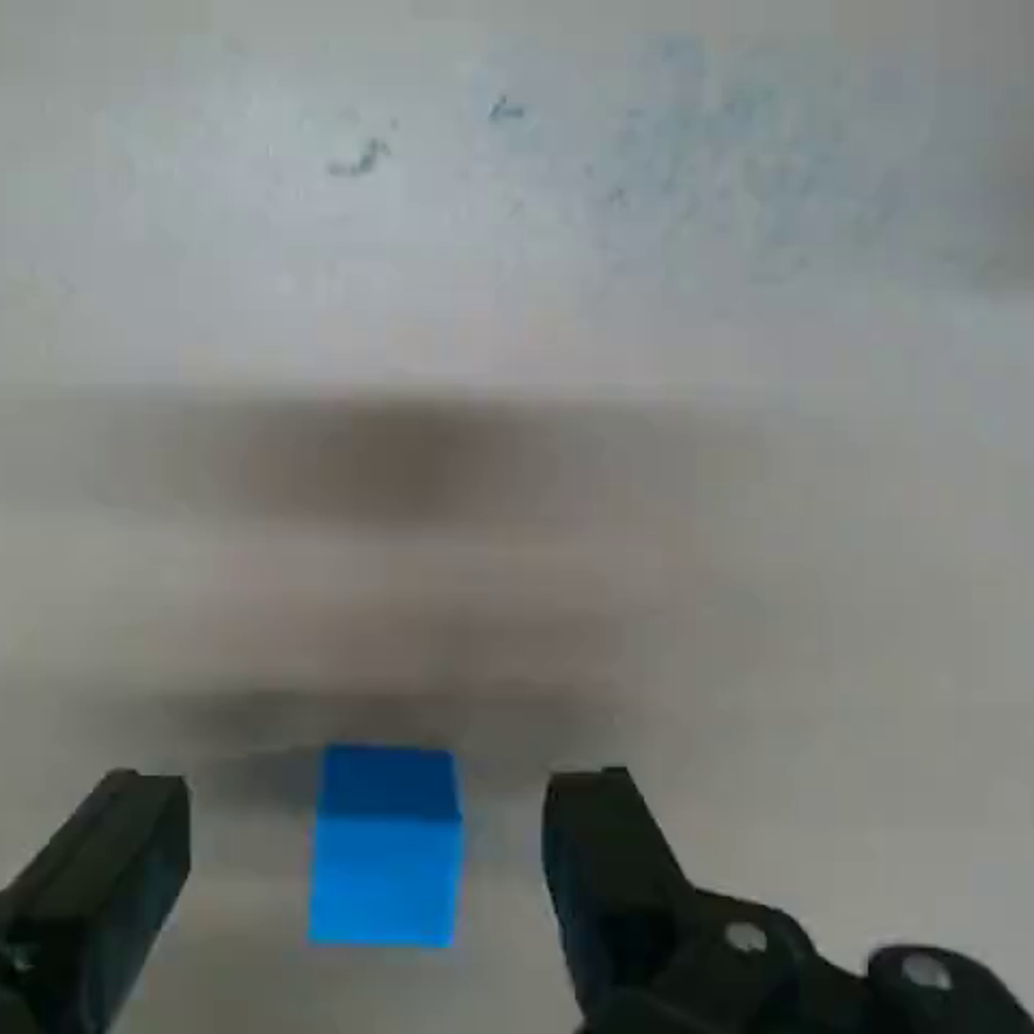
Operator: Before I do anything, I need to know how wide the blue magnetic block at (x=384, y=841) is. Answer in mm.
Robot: Probably around 35 mm.
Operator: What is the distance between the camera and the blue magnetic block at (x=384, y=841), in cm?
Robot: Close to 19.5 cm.
